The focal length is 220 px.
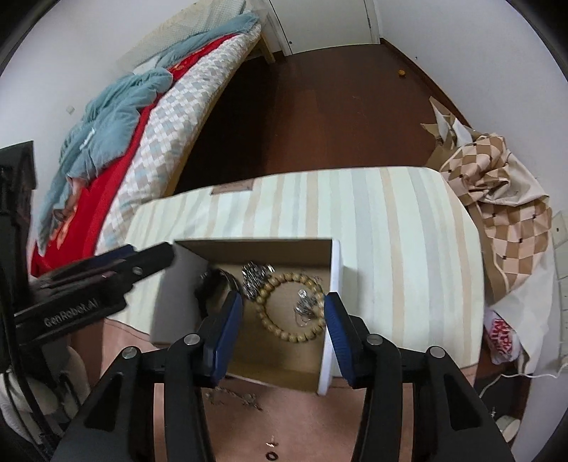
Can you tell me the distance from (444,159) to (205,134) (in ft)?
4.276

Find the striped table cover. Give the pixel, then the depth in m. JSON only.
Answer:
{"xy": [391, 227], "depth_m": 0.218}

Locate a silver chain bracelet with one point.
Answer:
[254, 279]

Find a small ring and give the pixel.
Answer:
(272,455)

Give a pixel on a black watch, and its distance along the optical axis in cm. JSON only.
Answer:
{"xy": [213, 284], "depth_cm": 24.4}

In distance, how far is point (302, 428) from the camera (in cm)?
16.4

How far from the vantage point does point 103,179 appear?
45.0 centimetres

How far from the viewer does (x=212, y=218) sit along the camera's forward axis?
305 mm

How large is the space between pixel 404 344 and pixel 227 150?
1145 mm

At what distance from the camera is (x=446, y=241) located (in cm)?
18.8

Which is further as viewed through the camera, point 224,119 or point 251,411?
point 224,119

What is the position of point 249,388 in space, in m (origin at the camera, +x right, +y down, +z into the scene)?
(-0.036, 0.161, 0.198)

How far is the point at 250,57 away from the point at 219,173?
1.526m

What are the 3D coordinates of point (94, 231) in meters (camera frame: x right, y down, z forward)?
(-0.418, -0.023, 0.353)

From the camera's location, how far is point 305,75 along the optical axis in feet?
3.975

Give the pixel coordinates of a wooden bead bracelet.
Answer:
[291, 309]

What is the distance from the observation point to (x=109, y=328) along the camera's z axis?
29.5 centimetres

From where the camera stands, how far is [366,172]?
254 mm

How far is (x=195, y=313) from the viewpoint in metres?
0.249

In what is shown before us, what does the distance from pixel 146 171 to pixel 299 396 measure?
0.545m

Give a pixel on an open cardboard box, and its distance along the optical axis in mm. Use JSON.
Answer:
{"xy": [336, 270], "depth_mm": 153}

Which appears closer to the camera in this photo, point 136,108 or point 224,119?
point 136,108

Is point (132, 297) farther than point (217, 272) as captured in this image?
Yes
